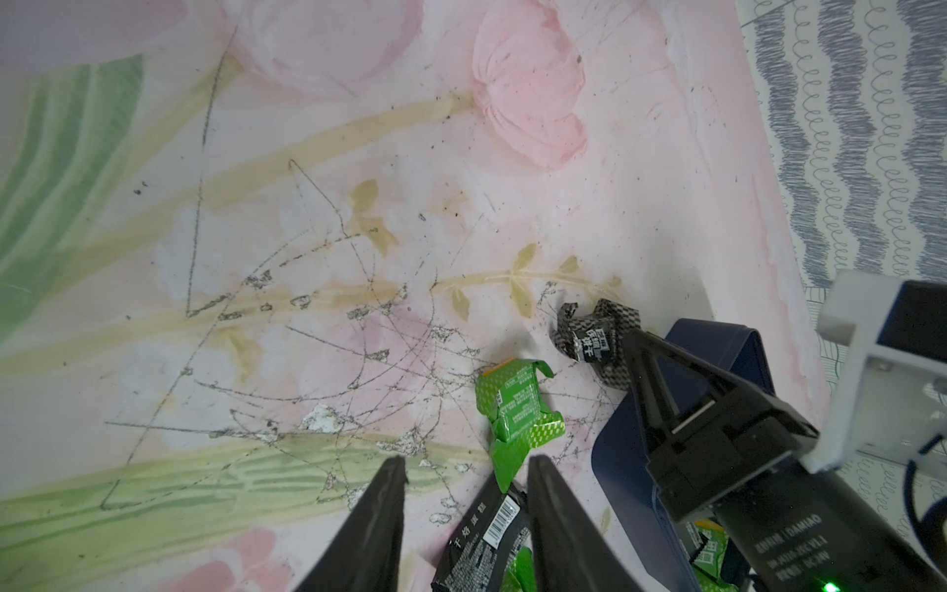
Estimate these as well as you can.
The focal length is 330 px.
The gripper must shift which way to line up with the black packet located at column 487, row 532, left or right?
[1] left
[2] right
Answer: 2
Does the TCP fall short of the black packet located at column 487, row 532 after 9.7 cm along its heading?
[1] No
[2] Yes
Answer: 1
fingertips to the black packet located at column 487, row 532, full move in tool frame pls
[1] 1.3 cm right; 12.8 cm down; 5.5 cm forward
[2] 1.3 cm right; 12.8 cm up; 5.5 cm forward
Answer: 1
